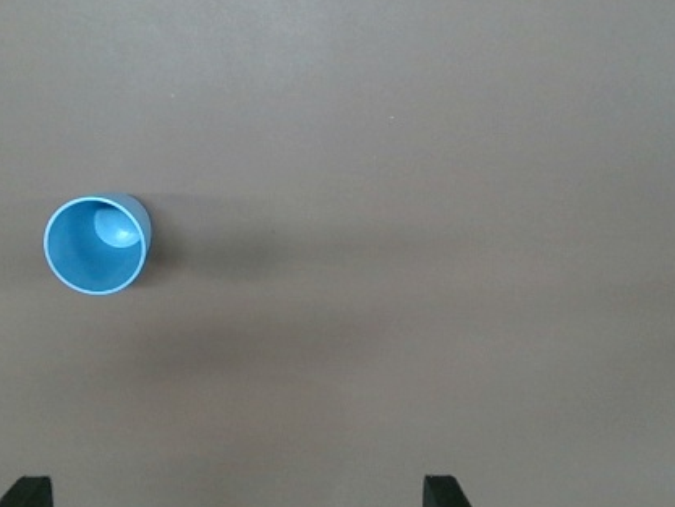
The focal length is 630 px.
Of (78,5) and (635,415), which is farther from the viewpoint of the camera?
(635,415)

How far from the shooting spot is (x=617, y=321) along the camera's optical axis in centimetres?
66.8

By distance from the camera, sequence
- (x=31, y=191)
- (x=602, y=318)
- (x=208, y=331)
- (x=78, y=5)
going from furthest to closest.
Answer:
(x=602, y=318)
(x=208, y=331)
(x=31, y=191)
(x=78, y=5)

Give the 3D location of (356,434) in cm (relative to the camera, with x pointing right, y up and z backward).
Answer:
(1.9, -18.9, -66.0)

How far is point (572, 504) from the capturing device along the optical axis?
0.719 metres

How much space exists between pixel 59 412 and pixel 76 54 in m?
0.348

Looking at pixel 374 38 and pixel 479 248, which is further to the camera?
pixel 479 248

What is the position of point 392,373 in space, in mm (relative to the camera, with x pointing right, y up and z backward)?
(55, -122, -647)

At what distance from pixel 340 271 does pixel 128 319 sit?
0.694 feet

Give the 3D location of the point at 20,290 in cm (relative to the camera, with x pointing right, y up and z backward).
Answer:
(-30.3, -3.6, -57.2)

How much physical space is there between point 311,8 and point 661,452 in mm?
597

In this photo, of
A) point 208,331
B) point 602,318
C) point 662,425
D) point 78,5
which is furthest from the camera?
point 662,425

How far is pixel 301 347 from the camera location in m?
0.627

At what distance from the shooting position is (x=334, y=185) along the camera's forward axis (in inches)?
23.22

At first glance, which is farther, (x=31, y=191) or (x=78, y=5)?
(x=31, y=191)

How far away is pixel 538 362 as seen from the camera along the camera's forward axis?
2.188ft

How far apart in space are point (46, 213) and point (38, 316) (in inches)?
4.06

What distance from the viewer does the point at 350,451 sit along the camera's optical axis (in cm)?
66.4

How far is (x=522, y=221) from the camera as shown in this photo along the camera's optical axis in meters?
0.625

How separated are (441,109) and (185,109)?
0.233 meters

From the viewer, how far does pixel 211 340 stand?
61.2 cm

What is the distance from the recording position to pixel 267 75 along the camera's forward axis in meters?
0.555

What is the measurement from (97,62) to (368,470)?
487 mm
